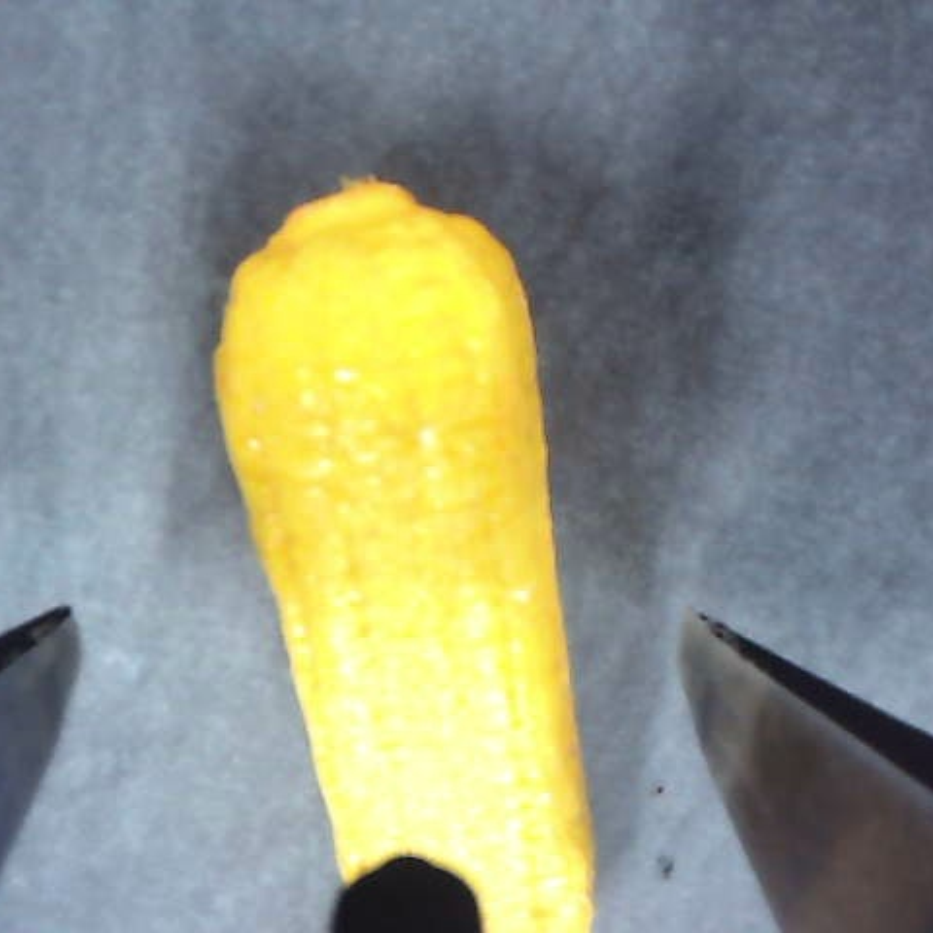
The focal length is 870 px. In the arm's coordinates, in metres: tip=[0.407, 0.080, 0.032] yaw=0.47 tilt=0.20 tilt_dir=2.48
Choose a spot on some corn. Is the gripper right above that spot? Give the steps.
Corn: at (411, 584)
Spot straight below the gripper: (395, 632)
Gap right in the image ≈ 0.003 m
Gap up in the image ≈ 0.015 m
Image right, in the arm's axes = (cos(yaw), sin(yaw)) = (cos(0.47), sin(0.47)) = (0.892, 0.453)
Image up, in the arm's axes = (-sin(yaw), cos(yaw)) = (-0.453, 0.892)
Move = gap right × image right + gap up × image up = 0.003 × (0.892, 0.453) + 0.015 × (-0.453, 0.892) = (-0.004, 0.015) m
New position = tip + move = (0.407, 0.080) + (-0.004, 0.015) = (0.403, 0.095) m
Length of the move = √((-0.004)² + 0.015²) = 0.016 m
Lined up (within 0.02 m)? 0.016 < 0.02, so yes
